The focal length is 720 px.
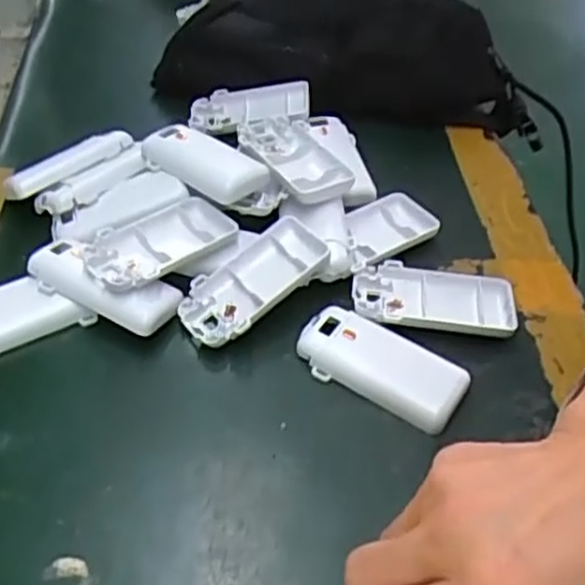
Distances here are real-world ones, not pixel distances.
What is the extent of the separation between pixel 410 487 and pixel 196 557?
111 millimetres

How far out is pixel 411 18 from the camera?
57.4 cm

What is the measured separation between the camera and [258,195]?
0.487 metres

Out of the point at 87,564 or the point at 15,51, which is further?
the point at 15,51

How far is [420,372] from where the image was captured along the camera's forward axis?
411mm

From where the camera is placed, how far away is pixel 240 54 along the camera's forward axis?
616mm

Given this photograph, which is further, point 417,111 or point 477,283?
point 417,111

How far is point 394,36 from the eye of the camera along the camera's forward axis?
0.580 meters

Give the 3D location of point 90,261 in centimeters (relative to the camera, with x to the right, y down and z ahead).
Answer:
(-12.1, -1.8, 42.6)

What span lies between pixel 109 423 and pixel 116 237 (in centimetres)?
12.1

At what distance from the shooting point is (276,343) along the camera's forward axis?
0.429 metres

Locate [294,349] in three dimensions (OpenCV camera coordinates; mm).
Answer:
(1, 34, 425)

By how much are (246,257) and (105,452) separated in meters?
0.148

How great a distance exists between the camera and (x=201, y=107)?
59.5 cm

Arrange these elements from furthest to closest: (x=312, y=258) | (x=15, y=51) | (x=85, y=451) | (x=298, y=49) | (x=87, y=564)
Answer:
(x=15, y=51)
(x=298, y=49)
(x=312, y=258)
(x=85, y=451)
(x=87, y=564)

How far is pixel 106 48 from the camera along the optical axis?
0.666m

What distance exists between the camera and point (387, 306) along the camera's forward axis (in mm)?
455

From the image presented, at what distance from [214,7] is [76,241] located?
27.4cm

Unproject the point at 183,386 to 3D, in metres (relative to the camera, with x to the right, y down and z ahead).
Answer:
(-0.062, 0.053, 0.409)

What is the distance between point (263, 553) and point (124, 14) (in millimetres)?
598

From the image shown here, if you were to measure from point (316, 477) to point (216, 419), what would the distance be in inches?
2.46

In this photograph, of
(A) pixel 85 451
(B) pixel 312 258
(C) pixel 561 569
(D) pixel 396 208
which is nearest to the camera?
(C) pixel 561 569

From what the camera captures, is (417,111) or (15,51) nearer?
(417,111)
